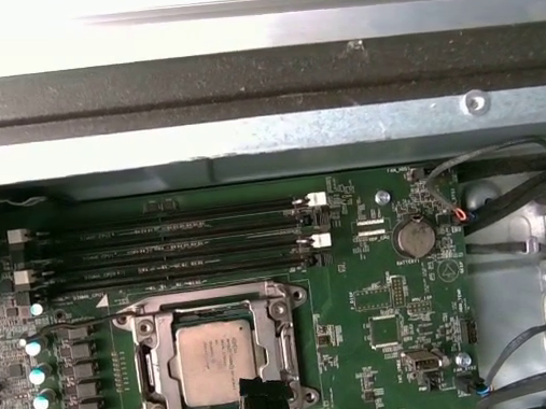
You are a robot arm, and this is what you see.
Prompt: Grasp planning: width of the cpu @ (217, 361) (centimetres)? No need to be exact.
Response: 4

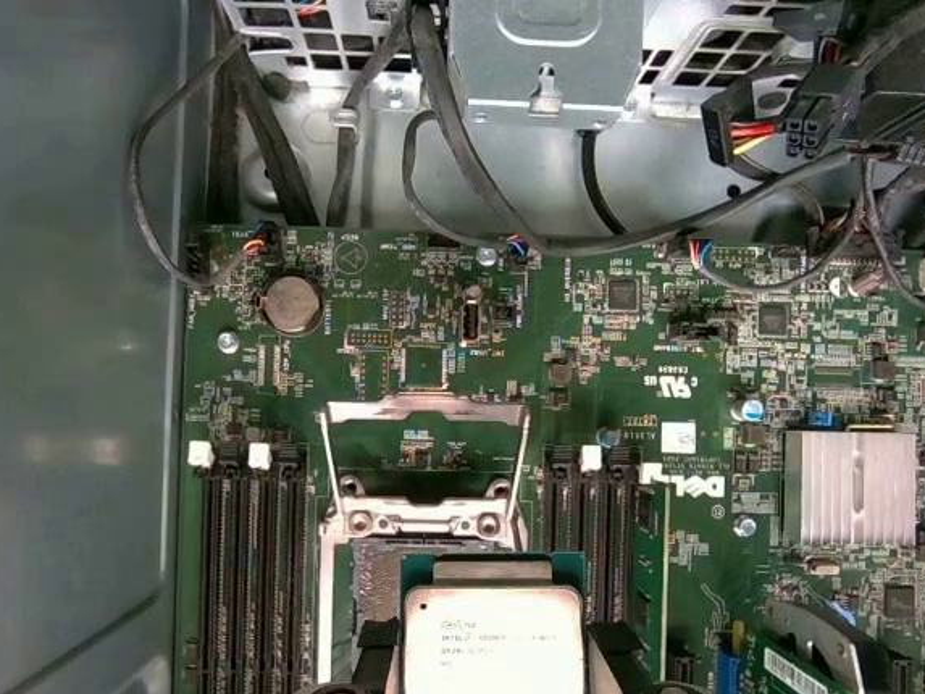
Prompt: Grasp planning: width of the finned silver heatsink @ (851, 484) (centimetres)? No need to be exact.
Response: 5

